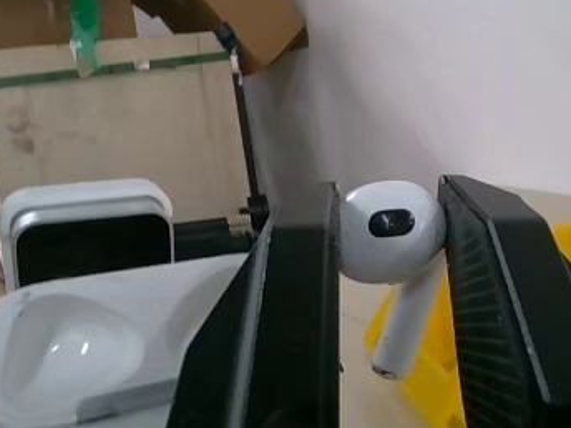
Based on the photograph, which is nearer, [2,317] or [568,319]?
[568,319]

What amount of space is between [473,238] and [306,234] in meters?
0.021

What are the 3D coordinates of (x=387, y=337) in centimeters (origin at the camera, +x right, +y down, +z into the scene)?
(1.8, 2.1, 11.3)

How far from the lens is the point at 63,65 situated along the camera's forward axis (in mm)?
1046

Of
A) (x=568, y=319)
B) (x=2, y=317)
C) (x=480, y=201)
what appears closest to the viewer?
(x=568, y=319)

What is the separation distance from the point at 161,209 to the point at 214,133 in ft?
3.308

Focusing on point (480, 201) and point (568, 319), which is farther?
point (480, 201)

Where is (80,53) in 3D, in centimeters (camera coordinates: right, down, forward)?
(-32.1, -25.4, 105.0)

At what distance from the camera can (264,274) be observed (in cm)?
7.1

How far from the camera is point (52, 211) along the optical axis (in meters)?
0.196

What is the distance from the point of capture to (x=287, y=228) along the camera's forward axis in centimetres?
7.8

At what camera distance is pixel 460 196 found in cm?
9.0

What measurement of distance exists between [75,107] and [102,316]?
3.295 ft

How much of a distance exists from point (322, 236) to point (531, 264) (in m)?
0.024

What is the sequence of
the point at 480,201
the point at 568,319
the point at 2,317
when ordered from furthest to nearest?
the point at 2,317, the point at 480,201, the point at 568,319

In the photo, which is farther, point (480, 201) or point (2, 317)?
point (2, 317)

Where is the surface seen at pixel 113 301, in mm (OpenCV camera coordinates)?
(-33, 17, 132)

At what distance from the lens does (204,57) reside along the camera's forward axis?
3.782 ft

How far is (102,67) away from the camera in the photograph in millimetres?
1069

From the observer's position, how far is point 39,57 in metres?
1.026

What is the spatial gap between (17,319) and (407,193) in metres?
0.081

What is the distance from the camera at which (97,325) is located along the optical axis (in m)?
0.128

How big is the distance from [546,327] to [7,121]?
1073 mm
